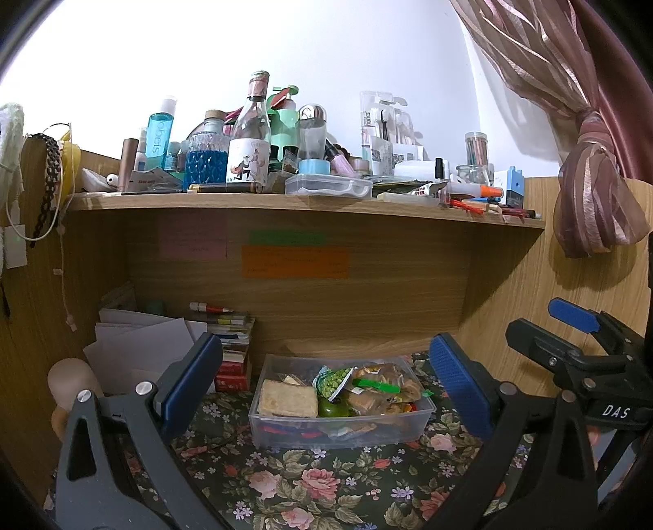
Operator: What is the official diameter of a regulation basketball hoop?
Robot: A regulation basketball hoop is 18 inches (about 46 cm) across on the inside.
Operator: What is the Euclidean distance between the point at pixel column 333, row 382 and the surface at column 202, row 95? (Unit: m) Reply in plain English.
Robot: roughly 0.579 m
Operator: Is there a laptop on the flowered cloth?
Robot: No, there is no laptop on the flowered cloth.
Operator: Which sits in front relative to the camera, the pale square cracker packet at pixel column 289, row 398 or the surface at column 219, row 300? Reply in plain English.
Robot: The pale square cracker packet at pixel column 289, row 398 is the nearer one.
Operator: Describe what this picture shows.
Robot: A robot gripper faces a wooden nook with a bin of packaged food on a flowered cloth, papers and books to the left, and a shelf crowded with bottles above, beside a tied-back curtain.
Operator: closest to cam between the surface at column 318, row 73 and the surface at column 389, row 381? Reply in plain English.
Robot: The surface at column 389, row 381, by the look of it.
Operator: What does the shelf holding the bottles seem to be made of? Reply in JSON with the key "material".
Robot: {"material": "wood"}
